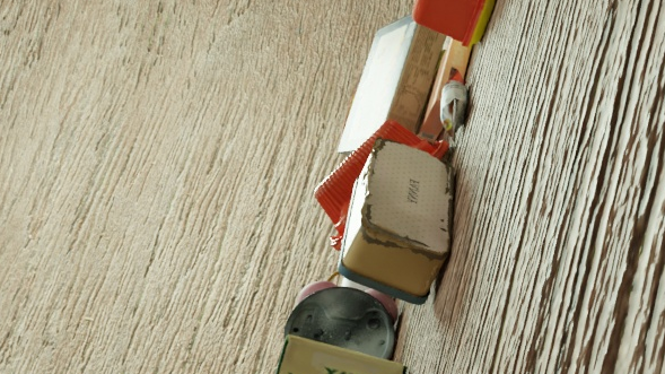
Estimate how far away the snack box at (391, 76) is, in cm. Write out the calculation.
Edge pixels: (401, 18), (359, 147)
Actual span ≈ 17.2 cm
Span in pixels = √((401 − 359)² + (147 − 18)²) = 136 px
Focal length ≈ 1040 px
Depth = focal length × actual span ÷ span in pixels = 1040 × 17.2 ÷ 136 = 131.5 cm
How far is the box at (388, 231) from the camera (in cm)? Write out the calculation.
Edge pixels: (424, 151), (377, 291)
Actual span ≈ 13.3 cm
Span in pixels = √((424 − 377)² + (291 − 151)²) = 148 px
Depth = focal length × actual span ÷ span in pixels = 1040 × 13.3 ÷ 148 = 93.5 cm
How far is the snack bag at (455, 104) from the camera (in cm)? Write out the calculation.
Edge pixels: (458, 70), (448, 139)
Actual span ≈ 7.2 cm
Span in pixels = √((458 − 448)² + (139 − 70)²) = 70 px
Depth = focal length × actual span ÷ span in pixels = 1040 × 7.2 ÷ 70 = 107.0 cm
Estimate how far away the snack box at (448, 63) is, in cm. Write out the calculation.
Edge pixels: (459, 41), (430, 140)
Actual span ≈ 12.1 cm
Span in pixels = √((459 − 430)² + (140 − 41)²) = 103 px
Depth = focal length × actual span ÷ span in pixels = 1040 × 12.1 ÷ 103 = 122.2 cm
